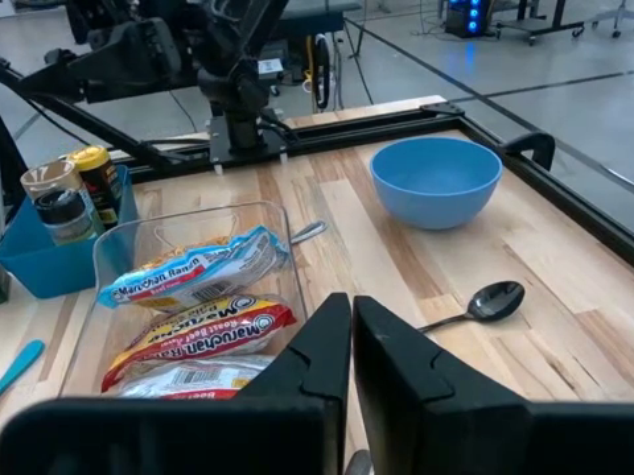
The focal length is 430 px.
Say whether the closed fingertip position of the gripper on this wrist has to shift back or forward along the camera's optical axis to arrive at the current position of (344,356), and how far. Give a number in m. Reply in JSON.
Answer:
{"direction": "back", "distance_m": 0.039}

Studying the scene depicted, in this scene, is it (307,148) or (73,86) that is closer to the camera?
(73,86)

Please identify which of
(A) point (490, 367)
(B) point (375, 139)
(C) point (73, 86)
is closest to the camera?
(A) point (490, 367)

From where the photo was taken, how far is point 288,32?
111.9 centimetres

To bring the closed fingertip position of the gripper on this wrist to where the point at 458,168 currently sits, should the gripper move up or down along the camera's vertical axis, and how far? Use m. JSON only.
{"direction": "up", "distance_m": 0.107}

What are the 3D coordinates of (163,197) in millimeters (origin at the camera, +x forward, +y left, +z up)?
(647, 233, 61)

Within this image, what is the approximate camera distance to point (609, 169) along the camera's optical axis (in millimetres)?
2317

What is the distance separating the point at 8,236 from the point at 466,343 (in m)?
0.49

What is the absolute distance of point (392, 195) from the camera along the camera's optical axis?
48.2cm

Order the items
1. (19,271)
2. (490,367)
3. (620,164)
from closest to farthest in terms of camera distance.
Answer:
(490,367)
(19,271)
(620,164)

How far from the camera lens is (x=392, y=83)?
3744 mm

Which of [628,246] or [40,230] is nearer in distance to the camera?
[628,246]

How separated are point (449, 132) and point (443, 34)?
487.6 centimetres

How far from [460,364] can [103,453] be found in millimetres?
52

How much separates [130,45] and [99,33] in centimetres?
6.8

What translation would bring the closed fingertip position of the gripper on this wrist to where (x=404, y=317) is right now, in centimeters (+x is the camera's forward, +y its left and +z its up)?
(30.3, -7.5, -5.8)

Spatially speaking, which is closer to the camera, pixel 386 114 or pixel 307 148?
pixel 307 148

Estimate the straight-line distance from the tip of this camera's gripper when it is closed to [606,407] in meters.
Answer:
0.07

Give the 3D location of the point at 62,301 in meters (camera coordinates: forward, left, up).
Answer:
(0.472, 0.283, -0.071)

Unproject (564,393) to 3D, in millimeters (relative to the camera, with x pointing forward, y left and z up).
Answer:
(334, -193, -122)

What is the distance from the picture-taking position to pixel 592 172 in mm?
2309

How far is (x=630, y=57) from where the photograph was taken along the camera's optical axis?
3.76m

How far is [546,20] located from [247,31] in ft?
16.42

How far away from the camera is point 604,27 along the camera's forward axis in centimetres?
460.4

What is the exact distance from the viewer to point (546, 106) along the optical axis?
3.08m

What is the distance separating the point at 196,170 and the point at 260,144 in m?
0.12

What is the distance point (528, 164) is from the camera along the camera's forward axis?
23.64 inches
